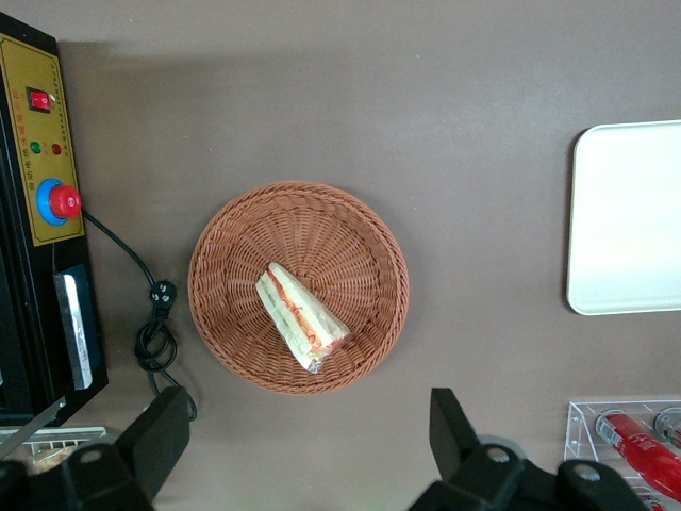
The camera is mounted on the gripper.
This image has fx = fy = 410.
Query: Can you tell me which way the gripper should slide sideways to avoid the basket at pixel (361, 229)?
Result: Left
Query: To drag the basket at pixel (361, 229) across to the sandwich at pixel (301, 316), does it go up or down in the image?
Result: Down
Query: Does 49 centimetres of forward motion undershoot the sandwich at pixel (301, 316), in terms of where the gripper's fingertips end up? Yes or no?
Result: No
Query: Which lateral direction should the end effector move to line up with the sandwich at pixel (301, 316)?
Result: Left
